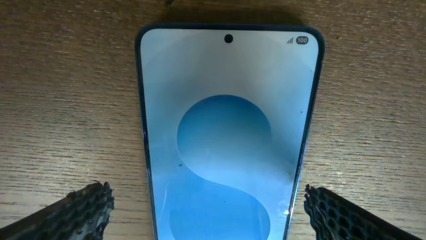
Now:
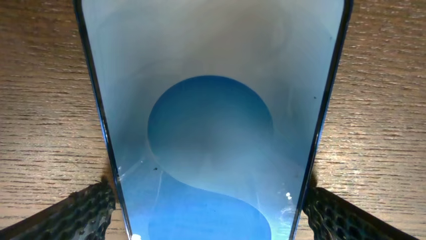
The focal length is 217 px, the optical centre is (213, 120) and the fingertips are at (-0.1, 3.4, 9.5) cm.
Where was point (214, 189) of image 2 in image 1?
[225, 183]
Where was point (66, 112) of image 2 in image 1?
[114, 119]
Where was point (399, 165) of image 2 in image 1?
[372, 168]
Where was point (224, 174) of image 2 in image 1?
[233, 171]
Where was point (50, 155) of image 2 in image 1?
[97, 153]
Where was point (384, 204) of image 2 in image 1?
[363, 201]
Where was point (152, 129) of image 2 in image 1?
[181, 133]
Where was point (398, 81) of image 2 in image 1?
[364, 101]
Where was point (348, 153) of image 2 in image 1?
[331, 157]
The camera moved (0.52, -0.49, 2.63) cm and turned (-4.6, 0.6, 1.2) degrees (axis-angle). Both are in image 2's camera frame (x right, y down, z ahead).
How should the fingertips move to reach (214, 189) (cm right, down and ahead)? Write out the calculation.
Same point in image 1: (225, 183)
Lens distortion: small
With the camera's turn undone = (225, 183) rotated by (4.6, -0.6, -1.2) degrees = (224, 164)
Shift in y = 164 − 189 = -25 px
Pixels from centre = 164 − 120 = 44 px
Depth = (focal length × move down − pixels from centre × move ahead) ÷ shift = (217 × (-0.49) − 44 × 2.63) ÷ (-25) = (-106.33 − 115.72) ÷ (-25) = -222.05 ÷ (-25) = 8.9 cm
Right of the camera = (x − centre x) × depth ÷ focal length = (214 − 213) × 8.9 ÷ 217 = 0.0 cm
Down from the camera = (y − centre y) × depth ÷ focal length = (189 − 120) × 8.9 ÷ 217 = 2.8 cm
From the fingertips = (right, down, depth) − fingertips = (0.0, 2.8, 8.9) − (-0.1, 3.4, 9.5) = (0.1, -0.6, -0.6) cm
Between the fingers? yes
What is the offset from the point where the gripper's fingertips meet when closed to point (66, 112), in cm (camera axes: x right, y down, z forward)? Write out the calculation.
Same point in image 1: (114, 119)
Lens distortion: small
With the camera's turn undone = (114, 119) rotated by (4.6, -0.6, -1.2) degrees = (111, 104)
Shift in x = 111 − 66 = 45 px
Pixels from centre = 111 − 213 = -102 px
Depth = (focal length × move right − pixels from centre × move ahead) ÷ shift = (217 × 0.52 − (-102) × 2.63) ÷ 45 = (112.84 − (-268.26)) ÷ 45 = 381.1 ÷ 45 = 8.5 cm
Right of the camera = (x − centre x) × depth ÷ focal length = (66 − 213) × 8.5 ÷ 217 = -5.8 cm
Down from the camera = (y − centre y) × depth ÷ focal length = (112 − 120) × 8.5 ÷ 217 = -0.3 cm
From the fingertips = (right, down, depth) − fingertips = (-5.8, -0.3, 8.5) − (-0.1, 3.4, 9.5) = (-5.7, -3.7, -1.0) cm
Between the fingers? no
